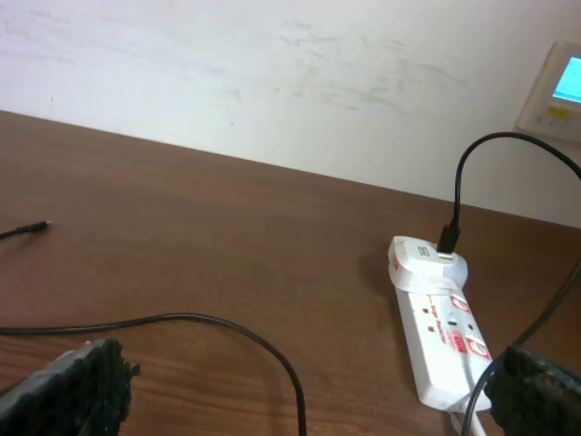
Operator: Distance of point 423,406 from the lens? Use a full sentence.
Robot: The distance between the lens and point 423,406 is 11.5 in.
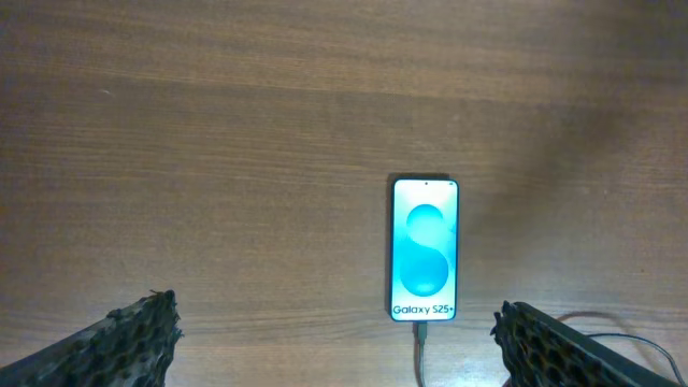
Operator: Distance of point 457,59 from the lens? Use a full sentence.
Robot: The distance between the lens and point 457,59 is 15.9 in.
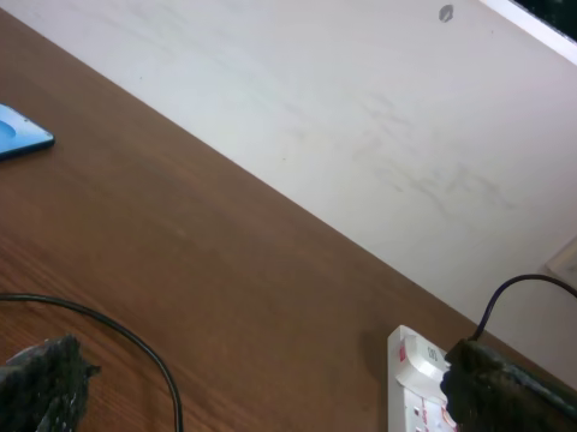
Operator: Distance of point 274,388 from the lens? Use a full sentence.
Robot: The distance between the lens and point 274,388 is 12.6 in.
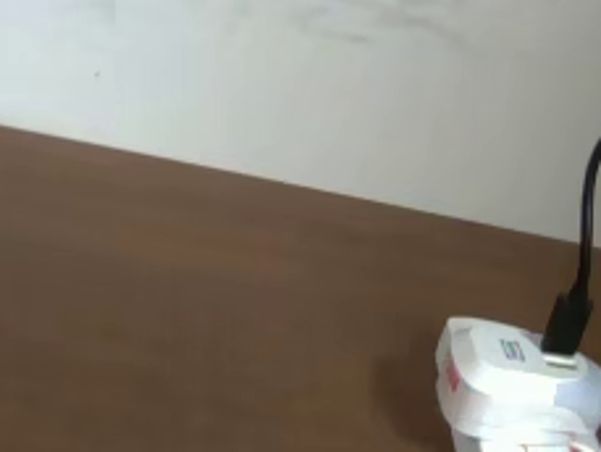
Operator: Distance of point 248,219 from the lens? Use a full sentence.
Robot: The distance between the lens and point 248,219 is 22.4 in.
